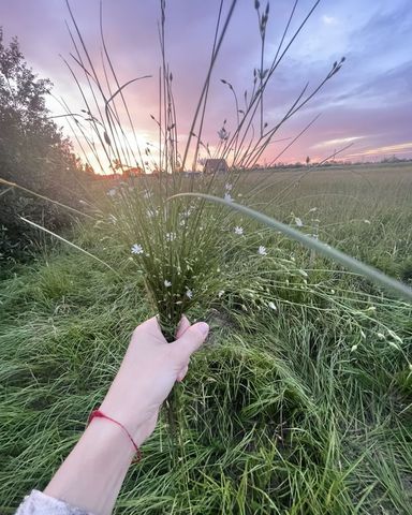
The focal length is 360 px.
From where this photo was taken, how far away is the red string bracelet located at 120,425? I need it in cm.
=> Approx. 32.0 cm
